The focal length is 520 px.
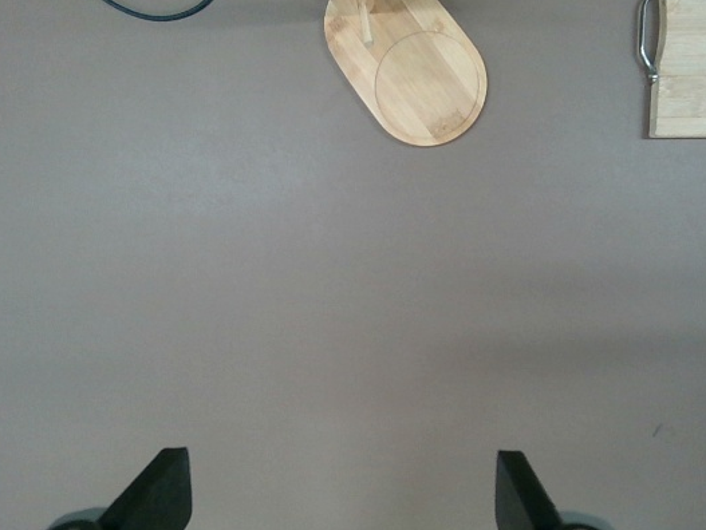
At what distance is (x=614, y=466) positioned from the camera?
63.2cm

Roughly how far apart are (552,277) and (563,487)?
0.891 ft

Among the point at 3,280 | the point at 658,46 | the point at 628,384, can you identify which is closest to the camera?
the point at 658,46

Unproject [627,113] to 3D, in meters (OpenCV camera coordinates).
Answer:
(0.320, -0.177, 0.594)

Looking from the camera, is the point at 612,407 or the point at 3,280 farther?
the point at 3,280

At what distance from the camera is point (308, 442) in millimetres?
661

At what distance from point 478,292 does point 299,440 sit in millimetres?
296

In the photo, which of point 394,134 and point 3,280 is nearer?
point 394,134

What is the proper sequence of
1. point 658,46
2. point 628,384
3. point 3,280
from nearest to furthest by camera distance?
point 658,46
point 628,384
point 3,280

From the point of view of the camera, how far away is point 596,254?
612 millimetres

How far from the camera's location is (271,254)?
64.3cm

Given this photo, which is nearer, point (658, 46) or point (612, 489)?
point (658, 46)

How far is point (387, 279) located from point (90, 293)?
0.375 meters

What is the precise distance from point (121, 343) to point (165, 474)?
590 mm

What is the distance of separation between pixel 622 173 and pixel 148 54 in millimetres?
580

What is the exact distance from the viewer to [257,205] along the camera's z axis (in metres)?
0.640

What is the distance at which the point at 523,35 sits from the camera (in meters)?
0.596

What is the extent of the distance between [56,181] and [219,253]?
0.219 m

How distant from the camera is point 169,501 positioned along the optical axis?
0.136 m

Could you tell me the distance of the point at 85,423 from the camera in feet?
2.239

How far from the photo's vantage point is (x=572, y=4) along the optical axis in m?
0.589

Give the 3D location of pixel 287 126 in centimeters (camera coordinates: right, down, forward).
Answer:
(-7.7, -16.5, 62.8)

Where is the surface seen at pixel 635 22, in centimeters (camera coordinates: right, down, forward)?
(32.3, -27.7, 58.4)
